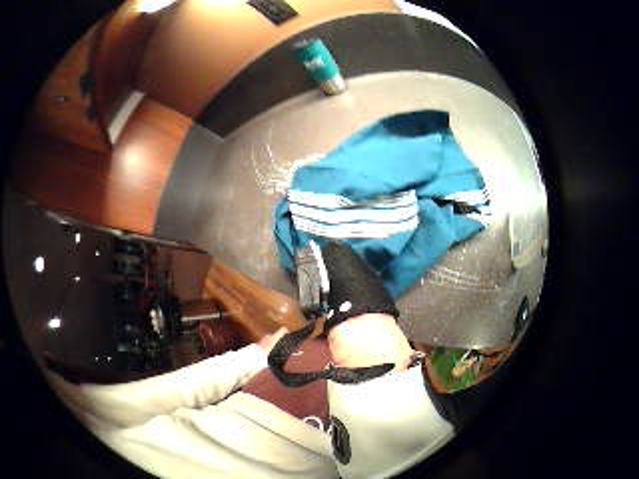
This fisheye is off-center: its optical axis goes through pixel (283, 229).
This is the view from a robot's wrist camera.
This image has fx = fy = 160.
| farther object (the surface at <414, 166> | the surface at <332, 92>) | The surface at <332, 92>. |
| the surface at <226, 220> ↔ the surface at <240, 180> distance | 0.150 m. |
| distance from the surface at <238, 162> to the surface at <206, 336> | 1.822 m. |
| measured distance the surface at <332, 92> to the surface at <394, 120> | 0.232 m. |
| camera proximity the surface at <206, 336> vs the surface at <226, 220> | The surface at <226, 220>. |
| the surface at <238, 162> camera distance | 0.559 m. |
